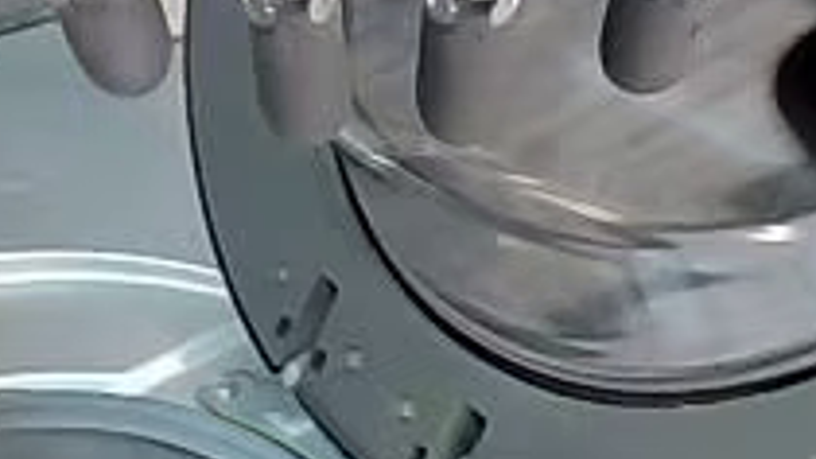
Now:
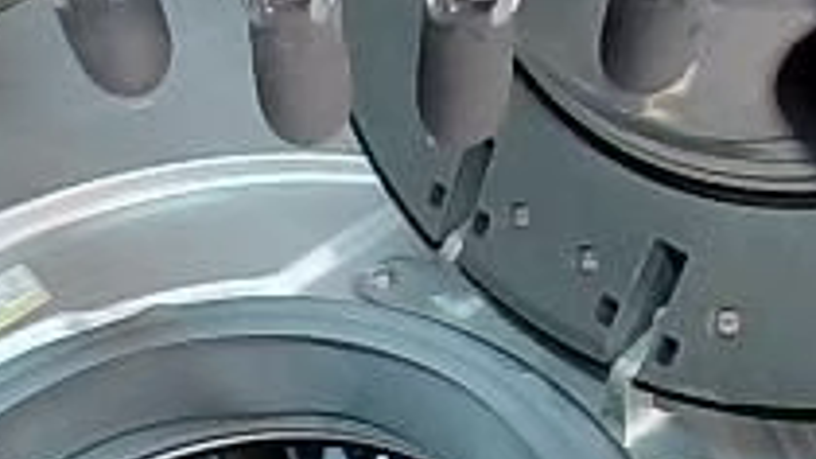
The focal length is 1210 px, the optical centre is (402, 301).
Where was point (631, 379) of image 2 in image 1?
out of view
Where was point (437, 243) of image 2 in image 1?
[276, 367]
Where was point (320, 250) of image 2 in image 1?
[168, 355]
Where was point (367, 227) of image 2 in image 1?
[216, 337]
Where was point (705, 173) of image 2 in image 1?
[510, 353]
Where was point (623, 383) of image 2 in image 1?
out of view
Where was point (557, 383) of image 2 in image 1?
out of view
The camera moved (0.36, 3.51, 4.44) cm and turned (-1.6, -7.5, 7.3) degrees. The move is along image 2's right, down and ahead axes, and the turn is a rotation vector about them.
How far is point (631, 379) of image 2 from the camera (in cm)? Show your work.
Same point in image 1: out of view, so can't triangulate
Estimated depth ≈ 36.7 cm
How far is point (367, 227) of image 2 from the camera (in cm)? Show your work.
Same point in image 1: (216, 337)
Lens distortion: small
Corrected for the turn = (216, 337) rotated by (1.6, 7.5, -7.3) degrees = (379, 316)
Disparity in y = 316 - 227 = 89 px
Pixels from centre = 316 - 301 = 15 px
Depth = (focal length × move down - pixels from centre × move ahead) / disparity = (1210 × 3.51 - 15 × 4.44) / 89 = (4247.1 - 66.6) / 89 = 4180.5 / 89 = 47.0 cm
